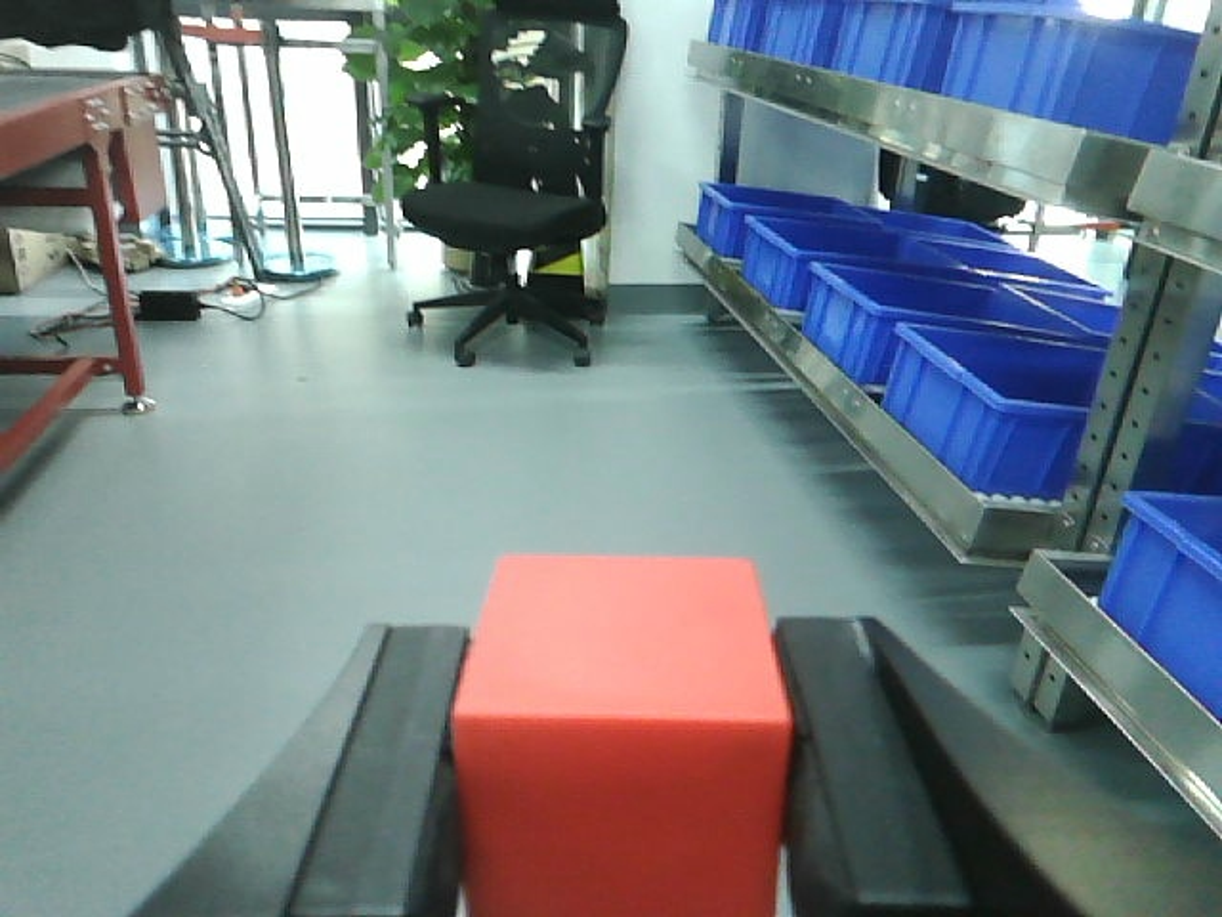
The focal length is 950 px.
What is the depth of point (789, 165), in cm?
320.9
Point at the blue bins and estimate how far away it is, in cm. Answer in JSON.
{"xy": [984, 392], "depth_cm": 144.1}
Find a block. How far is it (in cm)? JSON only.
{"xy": [623, 747], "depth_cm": 8.9}
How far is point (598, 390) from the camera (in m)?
2.708
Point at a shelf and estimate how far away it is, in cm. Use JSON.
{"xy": [913, 488], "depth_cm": 157.5}
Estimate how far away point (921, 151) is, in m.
1.605
